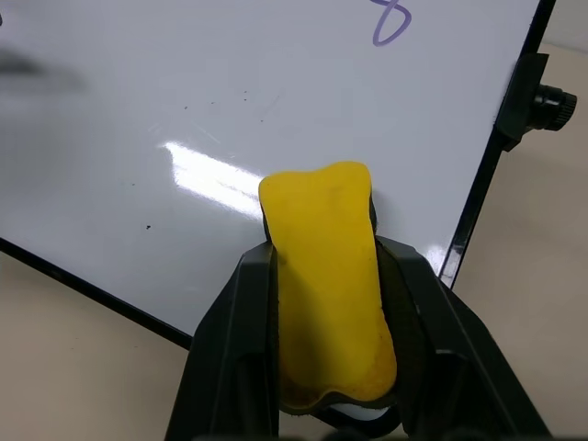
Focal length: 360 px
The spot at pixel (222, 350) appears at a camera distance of 6.4 centimetres.
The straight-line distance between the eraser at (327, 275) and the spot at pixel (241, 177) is 6.2 centimetres.
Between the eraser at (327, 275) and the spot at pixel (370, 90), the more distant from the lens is the spot at pixel (370, 90).
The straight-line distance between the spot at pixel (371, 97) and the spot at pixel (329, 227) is 6.7 centimetres.
